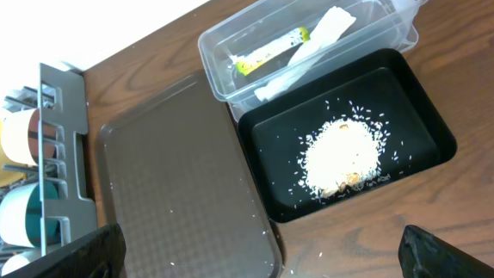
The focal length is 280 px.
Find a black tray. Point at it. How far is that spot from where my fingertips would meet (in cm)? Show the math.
Where the fingertips would meet: at (257, 249), depth ≈ 9.5 cm
Black tray: at (376, 83), depth ≈ 44.1 cm
Ahead = object depth - fingertip depth = 44.1 - 9.5 = 34.6 cm
Right of the fingertips ≈ 18.8 cm
Down from the fingertips ≈ -13.6 cm
Straight-line distance = √(ahead² + right² + down²) = √(34.6² + 18.8² + (-13.6)²) = 41.7 cm
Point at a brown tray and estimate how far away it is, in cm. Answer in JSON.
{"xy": [181, 196], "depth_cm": 50.2}
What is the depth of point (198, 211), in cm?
48.5
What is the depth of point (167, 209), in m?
0.50
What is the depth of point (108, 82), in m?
0.63
